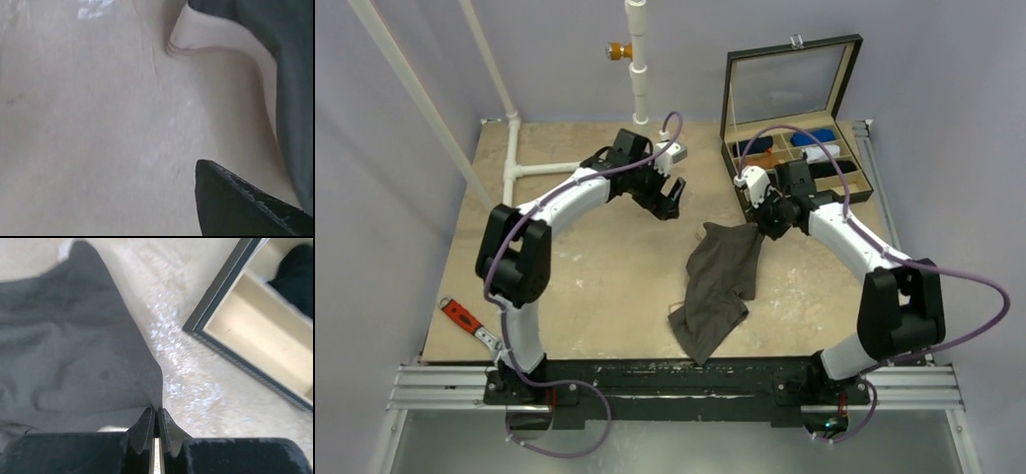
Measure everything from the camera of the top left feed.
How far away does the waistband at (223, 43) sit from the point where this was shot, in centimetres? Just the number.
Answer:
25
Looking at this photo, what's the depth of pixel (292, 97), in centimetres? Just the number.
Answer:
24
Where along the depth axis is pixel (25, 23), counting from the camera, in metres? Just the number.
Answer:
0.22
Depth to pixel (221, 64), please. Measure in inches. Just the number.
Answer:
10
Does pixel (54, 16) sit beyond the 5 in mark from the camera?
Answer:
yes
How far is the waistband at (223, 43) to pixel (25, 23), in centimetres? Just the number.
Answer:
11
